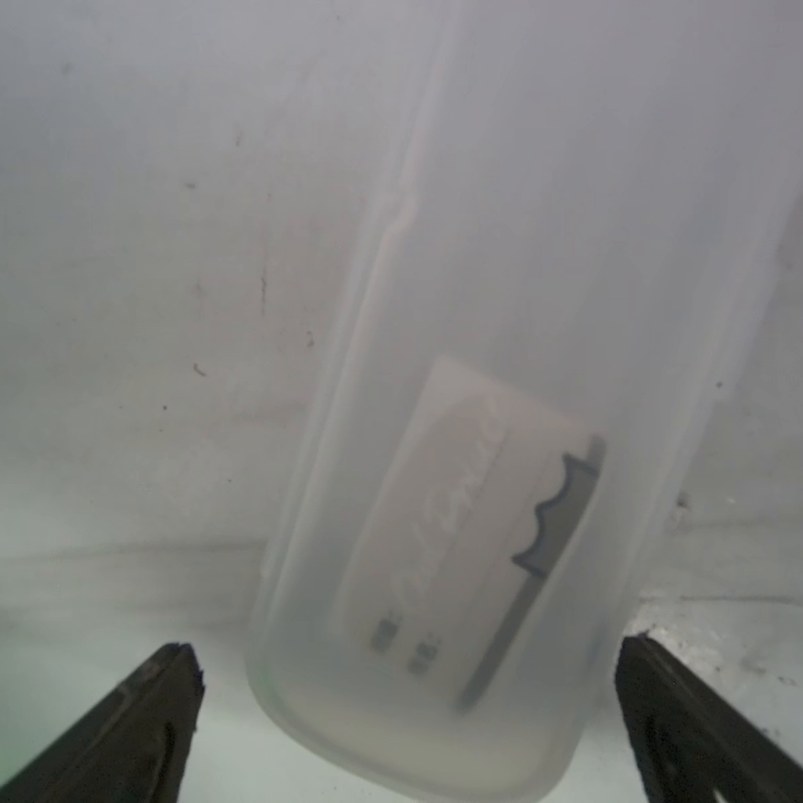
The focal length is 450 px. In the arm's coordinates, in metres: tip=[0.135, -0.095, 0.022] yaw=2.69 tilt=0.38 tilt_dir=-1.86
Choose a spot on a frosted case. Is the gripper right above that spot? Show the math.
Frosted case: at (528, 278)
Spot straight below the gripper: (392, 618)
Gap right in the picture: about 0.030 m
Gap up in the picture: about 0.076 m
Picture right, in the arm's axes = (cos(yaw), sin(yaw)) = (cos(2.69), sin(2.69)) = (-0.900, 0.436)
Picture up, in the arm's axes = (-sin(yaw), cos(yaw)) = (-0.436, -0.900)
Move = gap right * picture right + gap up * picture up = 0.030 * (-0.900, 0.436) + 0.076 * (-0.436, -0.900) = (-0.060, -0.055) m
Goal = tip + move = (0.135, -0.095) + (-0.060, -0.055) = (0.075, -0.150) m
Distance to move = sqrt((-0.060)^2 + (-0.055)^2) = 0.081 m
Lined up (within 0.02 m)? 0.081 >= 0.02, so no
